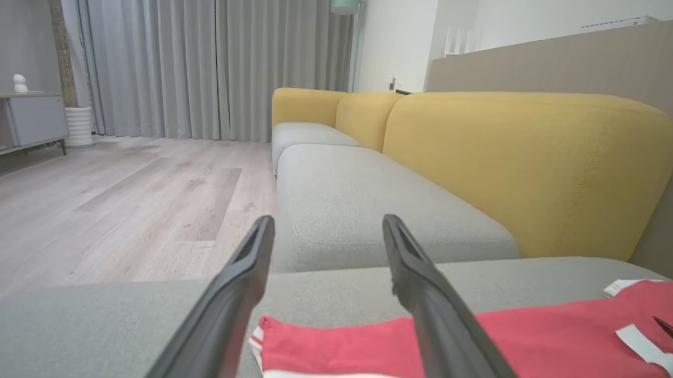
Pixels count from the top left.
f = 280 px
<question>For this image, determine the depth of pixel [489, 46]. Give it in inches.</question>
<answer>In camera coordinates, pixel [489, 46] has a depth of 64.8 in.</answer>
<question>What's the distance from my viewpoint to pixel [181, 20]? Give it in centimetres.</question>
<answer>Pixel [181, 20] appears at a camera distance of 296.2 cm.</answer>
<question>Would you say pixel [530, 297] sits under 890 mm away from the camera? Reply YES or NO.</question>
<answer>YES.</answer>
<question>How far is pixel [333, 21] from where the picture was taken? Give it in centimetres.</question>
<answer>Along the camera's viewing axis, pixel [333, 21] is 333.3 cm out.</answer>
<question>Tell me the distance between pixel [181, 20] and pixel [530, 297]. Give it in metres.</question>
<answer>Going straight from pixel [181, 20] to pixel [530, 297] covers 3.798 m.</answer>
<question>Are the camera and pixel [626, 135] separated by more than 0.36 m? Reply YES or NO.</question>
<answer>YES.</answer>
